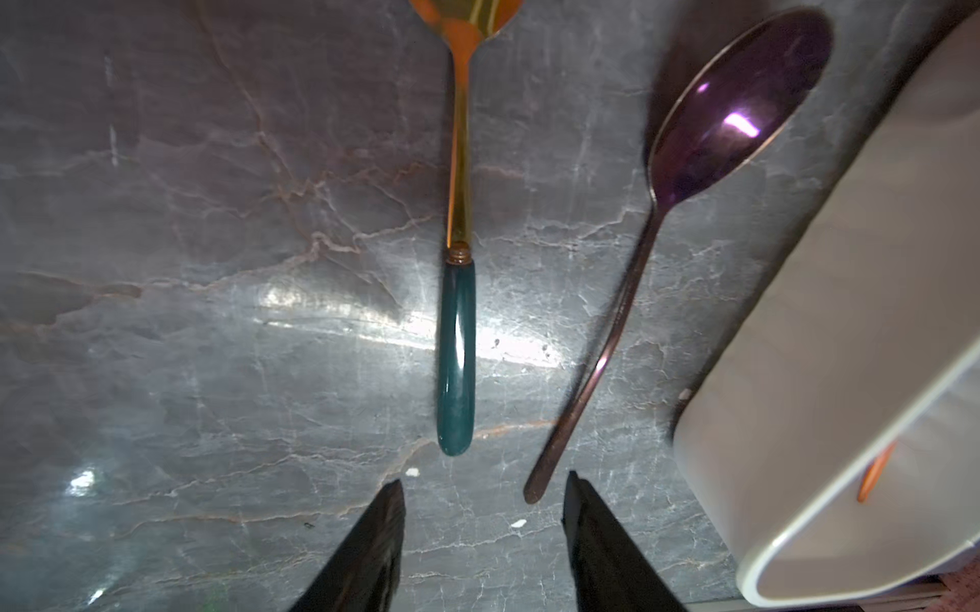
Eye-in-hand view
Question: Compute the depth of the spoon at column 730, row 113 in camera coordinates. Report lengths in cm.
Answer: 10 cm

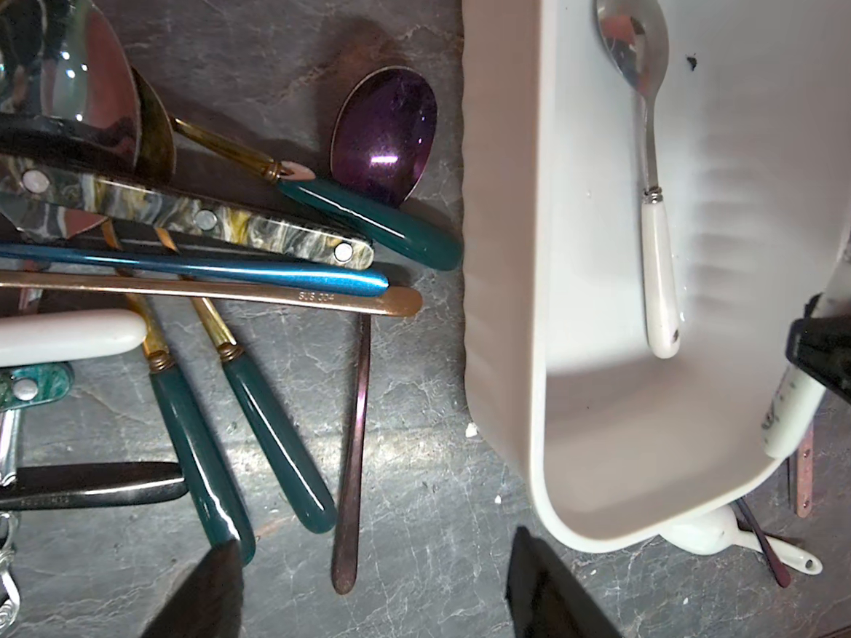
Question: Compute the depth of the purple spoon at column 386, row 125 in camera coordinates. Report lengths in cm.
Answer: 17 cm

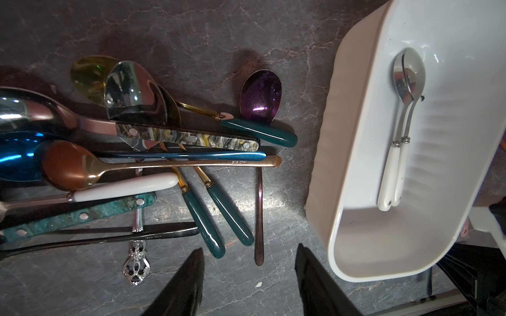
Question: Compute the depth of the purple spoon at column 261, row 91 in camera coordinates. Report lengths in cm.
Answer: 15 cm

